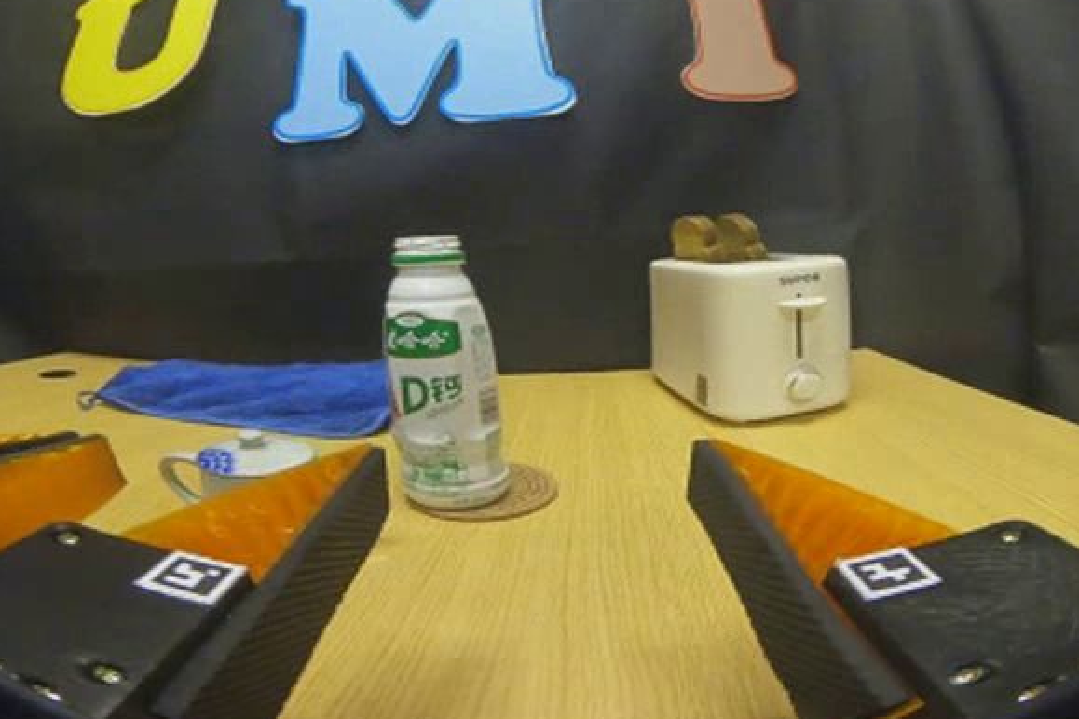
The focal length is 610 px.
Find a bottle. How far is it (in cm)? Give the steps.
Location: (442, 377)
Edge pixels: (388, 381), (497, 364)
Apparent size = sqrt((497 - 388)**2 + (381 - 364)**2) = 110 px
Actual size ~ 5.7 cm
Distance = focal length * actual size / apparent size = 610 * 5.7 / 110 = 31.6 cm
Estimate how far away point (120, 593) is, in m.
0.07
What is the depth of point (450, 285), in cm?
30.9
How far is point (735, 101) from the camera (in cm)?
63.3
